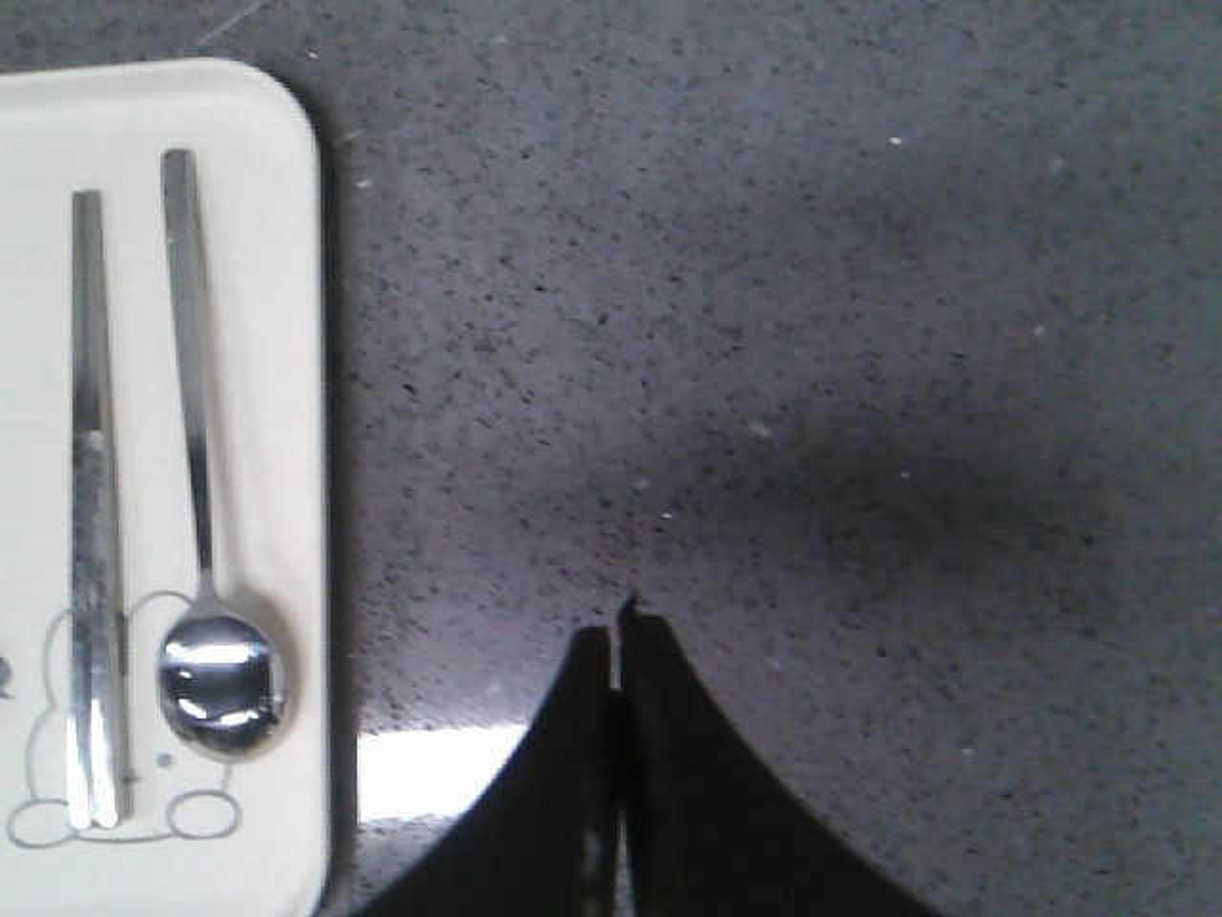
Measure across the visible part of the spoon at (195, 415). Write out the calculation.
Real span: about 18.2 cm
Edge pixels: (169, 152), (229, 758)
Span in the image = sqrt((229 - 169)^2 + (758 - 152)^2) = 609 px
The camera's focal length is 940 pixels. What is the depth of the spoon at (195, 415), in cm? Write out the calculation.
Distance from the camera = focal length * real span / span in the image = 940 * 18.2 / 609 = 28.1 cm
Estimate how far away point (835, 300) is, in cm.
28.4
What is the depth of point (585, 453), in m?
0.282
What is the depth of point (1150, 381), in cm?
27.9
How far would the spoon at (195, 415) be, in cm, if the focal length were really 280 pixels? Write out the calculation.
Distance from the camera = focal length * real span / span in the image = 280 * 18.2 / 609 = 8.4 cm
